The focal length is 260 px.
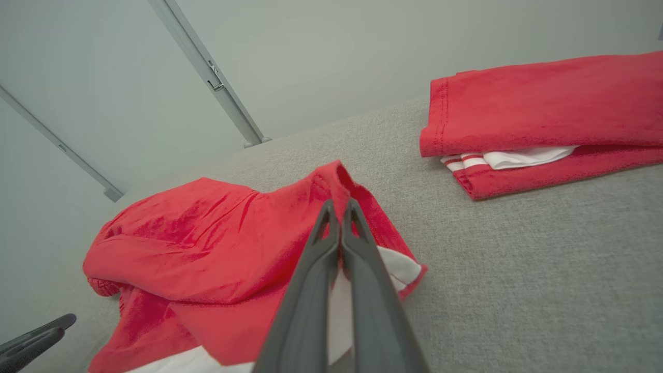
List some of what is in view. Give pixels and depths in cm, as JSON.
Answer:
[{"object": "metal rail", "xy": [206, 72], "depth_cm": 67.1}]

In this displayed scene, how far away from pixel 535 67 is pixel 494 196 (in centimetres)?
15.4

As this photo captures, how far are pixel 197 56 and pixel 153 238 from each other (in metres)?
0.599

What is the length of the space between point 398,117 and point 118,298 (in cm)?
36.9

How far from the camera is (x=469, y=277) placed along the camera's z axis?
0.142 meters

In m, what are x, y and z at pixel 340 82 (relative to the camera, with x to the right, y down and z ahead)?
(0.019, -0.249, 0.608)

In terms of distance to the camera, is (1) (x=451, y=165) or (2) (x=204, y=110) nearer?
(1) (x=451, y=165)

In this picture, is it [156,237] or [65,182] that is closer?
[156,237]

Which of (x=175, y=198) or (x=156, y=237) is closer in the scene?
(x=156, y=237)

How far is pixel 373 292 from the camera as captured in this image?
0.209 ft

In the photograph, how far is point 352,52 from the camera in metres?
0.555

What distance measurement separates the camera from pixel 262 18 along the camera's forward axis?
54.9 centimetres

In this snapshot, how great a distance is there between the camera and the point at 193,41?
0.623 meters

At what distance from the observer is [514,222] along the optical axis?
154mm

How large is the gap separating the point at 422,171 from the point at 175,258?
8.19 inches

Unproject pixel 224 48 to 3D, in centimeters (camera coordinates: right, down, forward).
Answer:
(-26.4, -33.9, 61.7)

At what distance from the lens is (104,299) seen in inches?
10.70

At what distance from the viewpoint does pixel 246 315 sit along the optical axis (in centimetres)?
14.5
